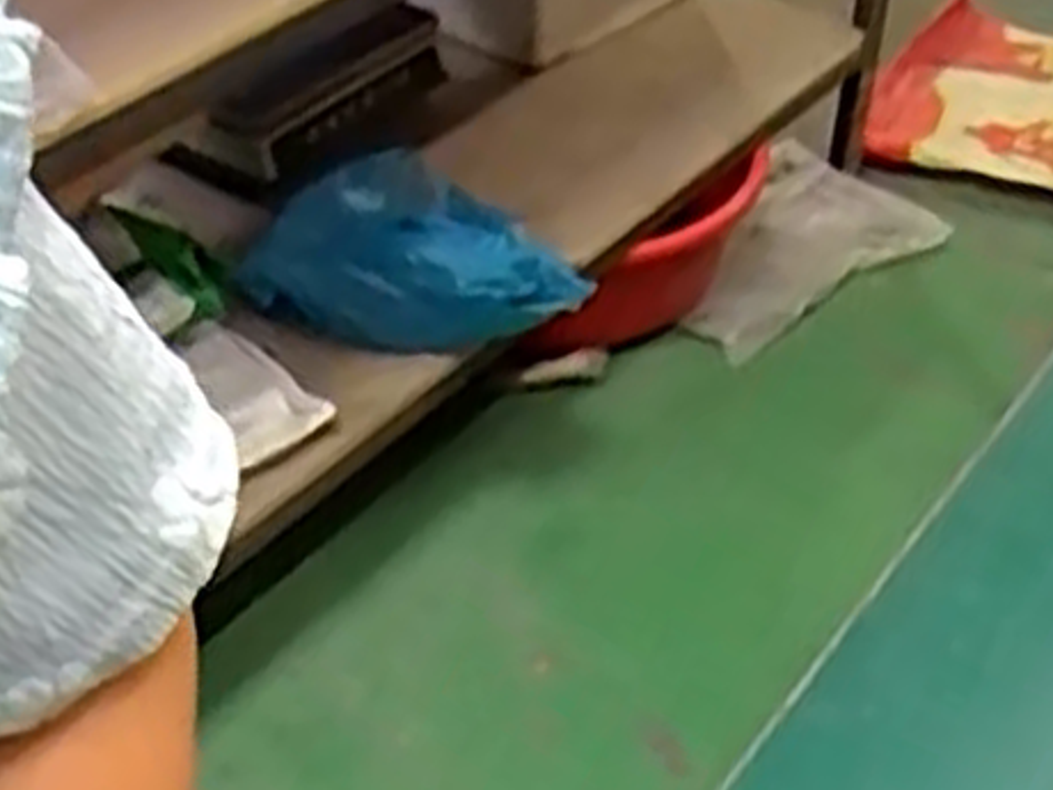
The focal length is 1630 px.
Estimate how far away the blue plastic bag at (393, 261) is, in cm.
140.9
